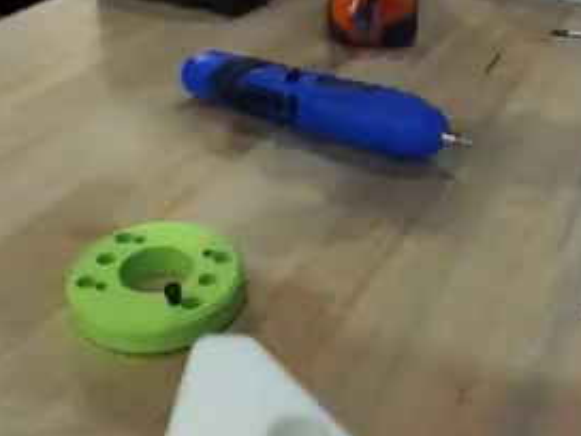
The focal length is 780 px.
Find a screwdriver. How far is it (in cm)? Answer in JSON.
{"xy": [368, 116], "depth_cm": 52.2}
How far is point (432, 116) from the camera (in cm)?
51.9
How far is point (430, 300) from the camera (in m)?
0.430
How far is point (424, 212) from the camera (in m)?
0.496
